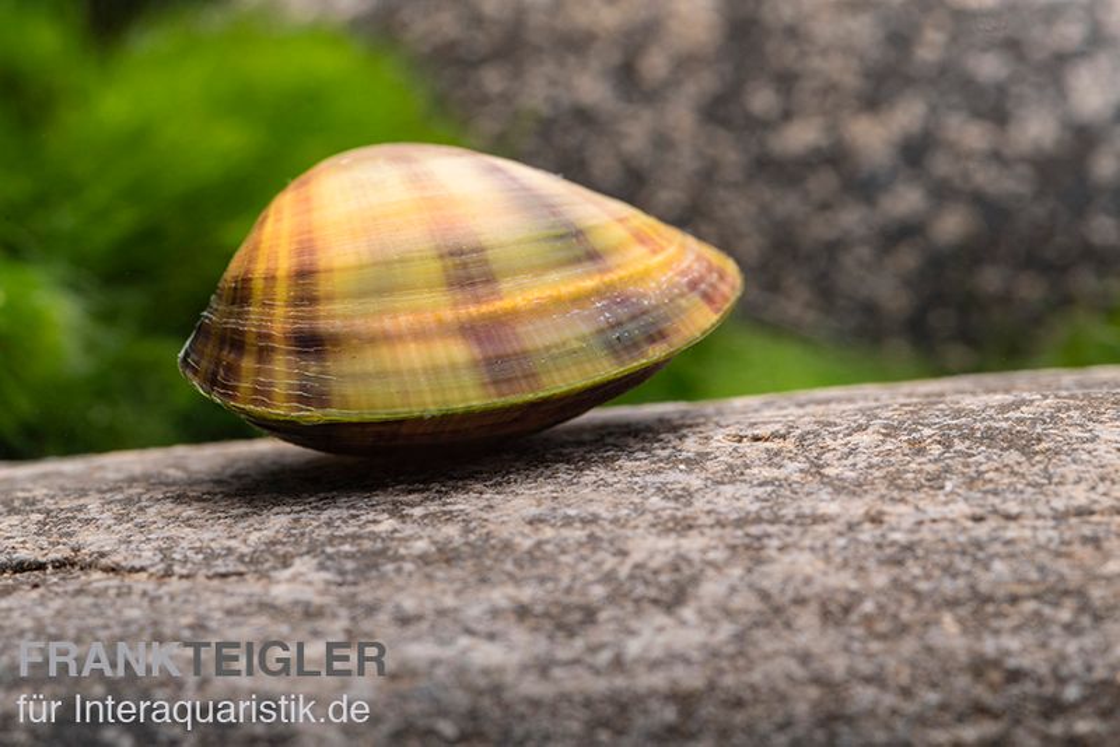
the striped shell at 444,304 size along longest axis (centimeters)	3
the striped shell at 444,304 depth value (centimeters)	9
